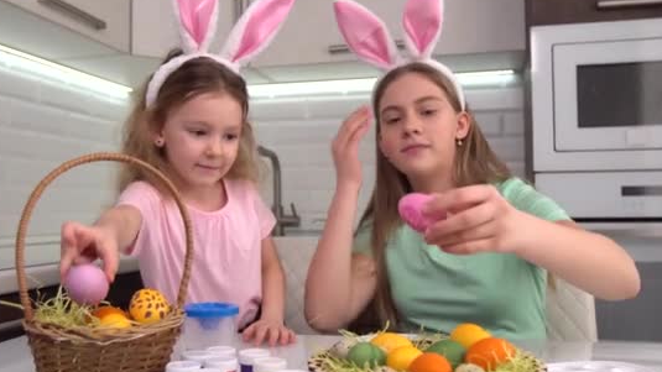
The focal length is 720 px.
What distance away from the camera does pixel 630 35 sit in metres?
2.09

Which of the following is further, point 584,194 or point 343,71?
point 343,71

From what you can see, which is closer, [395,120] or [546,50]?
[395,120]

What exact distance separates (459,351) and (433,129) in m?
0.69

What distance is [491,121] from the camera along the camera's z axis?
271cm

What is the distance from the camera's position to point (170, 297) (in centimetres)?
131

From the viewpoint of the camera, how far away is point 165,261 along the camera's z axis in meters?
1.33

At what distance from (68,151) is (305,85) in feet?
3.09

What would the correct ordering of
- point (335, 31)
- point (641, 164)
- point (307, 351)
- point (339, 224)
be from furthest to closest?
point (335, 31)
point (641, 164)
point (339, 224)
point (307, 351)

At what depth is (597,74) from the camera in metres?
2.13

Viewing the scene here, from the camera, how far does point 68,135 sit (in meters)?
2.53

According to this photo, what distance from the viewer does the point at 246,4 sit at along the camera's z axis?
2502 millimetres

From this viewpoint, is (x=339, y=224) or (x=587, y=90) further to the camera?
(x=587, y=90)

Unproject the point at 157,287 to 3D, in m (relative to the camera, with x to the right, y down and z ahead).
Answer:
(-0.32, 0.19, 1.32)

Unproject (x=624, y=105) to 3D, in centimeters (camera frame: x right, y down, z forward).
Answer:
(86, -24, 212)

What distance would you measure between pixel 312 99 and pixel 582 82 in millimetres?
1103

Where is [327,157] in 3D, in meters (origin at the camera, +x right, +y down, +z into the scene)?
(-0.01, -0.11, 2.84)

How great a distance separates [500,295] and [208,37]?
72 centimetres

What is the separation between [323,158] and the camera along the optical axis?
9.35ft

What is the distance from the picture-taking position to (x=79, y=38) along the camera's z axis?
2101mm

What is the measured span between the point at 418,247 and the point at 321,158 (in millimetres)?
1507

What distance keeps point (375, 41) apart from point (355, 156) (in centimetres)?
24

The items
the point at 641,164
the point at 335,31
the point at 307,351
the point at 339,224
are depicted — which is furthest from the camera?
the point at 335,31
